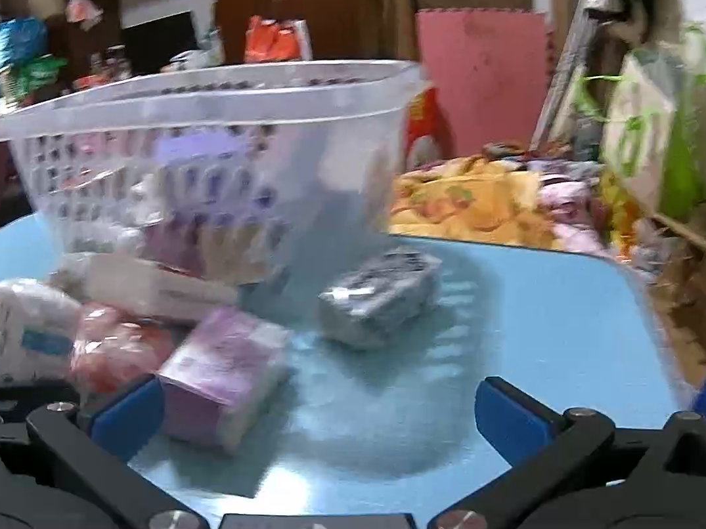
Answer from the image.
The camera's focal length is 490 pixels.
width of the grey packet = 37 mm.
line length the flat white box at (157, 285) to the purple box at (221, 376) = 52 mm.
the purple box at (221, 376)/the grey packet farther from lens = The grey packet.
